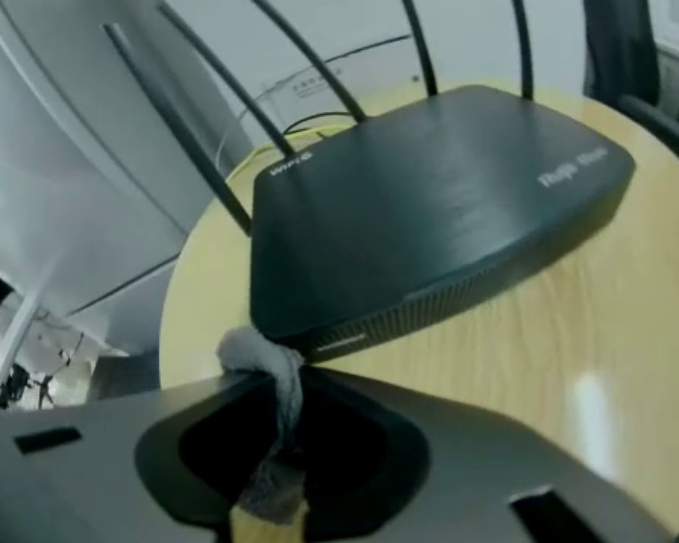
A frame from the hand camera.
From the viewpoint of this shot, is the small grey cloth seen at (x=252, y=354) under 22 centimetres away? -> Yep.
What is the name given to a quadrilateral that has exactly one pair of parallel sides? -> Such a quadrilateral is called a trapezoid, or a trapezium in British usage.
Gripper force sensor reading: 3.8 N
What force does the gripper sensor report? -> 3.8 N
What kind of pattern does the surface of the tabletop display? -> Woodgrain
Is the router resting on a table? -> Yes, it is.
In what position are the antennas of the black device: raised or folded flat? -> They are raised.
